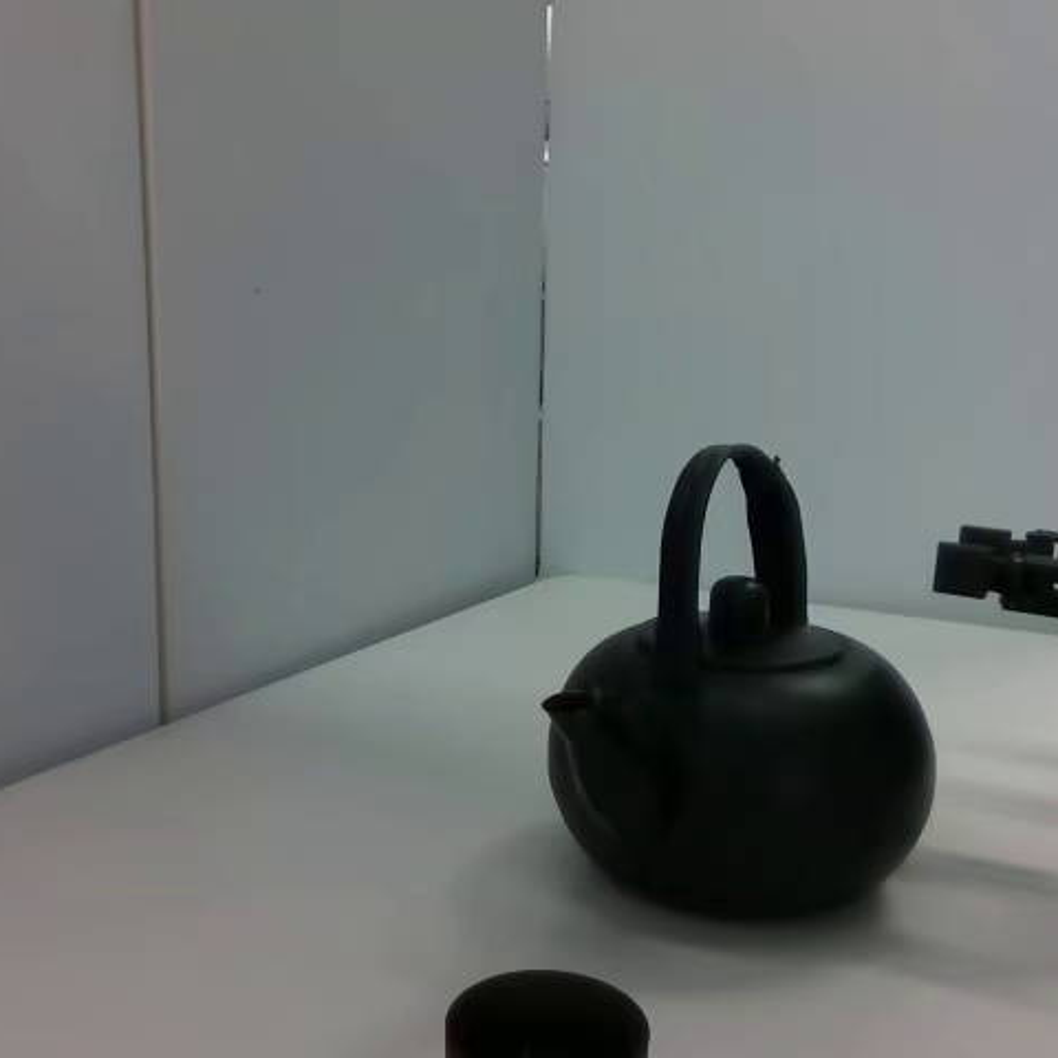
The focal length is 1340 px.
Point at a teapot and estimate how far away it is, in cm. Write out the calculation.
Position in the image: (741, 754)
Edges: (558, 805), (845, 637)
Span in pixels = sqrt((845 - 558)**2 + (805 - 637)**2) = 333 px
True span ~ 11.5 cm
Depth = focal length * true span / span in pixels = 1340 * 11.5 / 333 = 46.3 cm
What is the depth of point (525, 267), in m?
0.932
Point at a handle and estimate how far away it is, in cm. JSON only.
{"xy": [772, 508], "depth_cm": 49.3}
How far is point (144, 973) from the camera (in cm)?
42.2
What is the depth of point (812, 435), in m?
0.889
